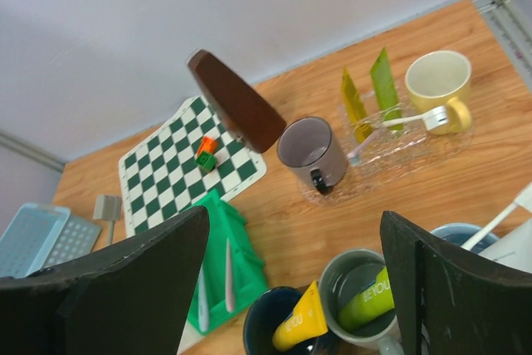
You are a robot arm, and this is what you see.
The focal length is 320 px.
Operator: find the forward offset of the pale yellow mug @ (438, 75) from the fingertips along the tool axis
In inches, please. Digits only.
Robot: 12
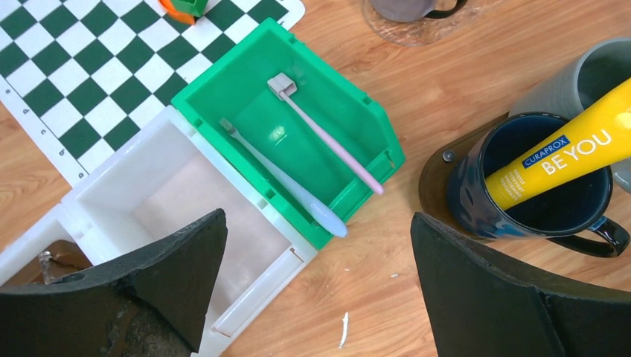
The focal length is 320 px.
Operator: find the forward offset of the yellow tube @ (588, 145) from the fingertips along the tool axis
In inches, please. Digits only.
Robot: 3
